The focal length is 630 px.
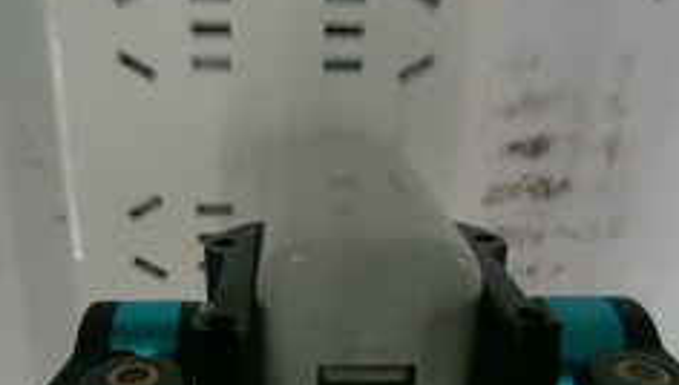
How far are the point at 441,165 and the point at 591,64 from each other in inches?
2.13

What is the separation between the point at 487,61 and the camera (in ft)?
0.412

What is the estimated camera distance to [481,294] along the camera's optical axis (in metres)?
0.087

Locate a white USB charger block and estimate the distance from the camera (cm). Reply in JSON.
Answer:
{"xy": [369, 369], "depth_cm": 8.4}

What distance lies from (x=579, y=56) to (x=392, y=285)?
0.332 feet

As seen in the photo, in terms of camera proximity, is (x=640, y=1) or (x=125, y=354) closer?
(x=125, y=354)

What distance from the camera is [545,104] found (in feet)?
0.523

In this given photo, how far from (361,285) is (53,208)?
0.103 meters

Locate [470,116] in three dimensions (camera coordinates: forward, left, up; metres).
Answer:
(0.128, -0.026, 0.015)

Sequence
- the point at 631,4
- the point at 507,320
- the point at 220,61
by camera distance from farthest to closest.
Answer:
the point at 631,4 → the point at 220,61 → the point at 507,320

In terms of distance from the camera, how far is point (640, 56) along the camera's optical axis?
0.159 m

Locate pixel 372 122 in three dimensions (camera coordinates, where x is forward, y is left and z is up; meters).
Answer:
(0.126, -0.006, 0.014)

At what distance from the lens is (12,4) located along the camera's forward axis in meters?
0.137

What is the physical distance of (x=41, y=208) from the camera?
151 mm

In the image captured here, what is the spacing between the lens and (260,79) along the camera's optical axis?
0.121 meters

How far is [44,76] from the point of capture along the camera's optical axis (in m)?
0.142

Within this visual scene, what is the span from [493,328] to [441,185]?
52 mm

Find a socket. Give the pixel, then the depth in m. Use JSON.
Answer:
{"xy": [208, 30], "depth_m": 0.117}

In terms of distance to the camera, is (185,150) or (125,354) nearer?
(125,354)
